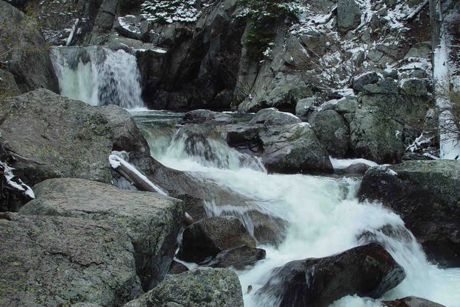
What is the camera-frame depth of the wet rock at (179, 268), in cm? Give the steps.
Edges: (169, 269), (188, 269)
Actual size across the line of sight ~ 27.8 cm
Apparent size = 188 - 169 = 19 px
Focal length ~ 390 px
Depth = focal length * actual size / apparent size = 390 * 27.8 / 19 = 570.6 cm
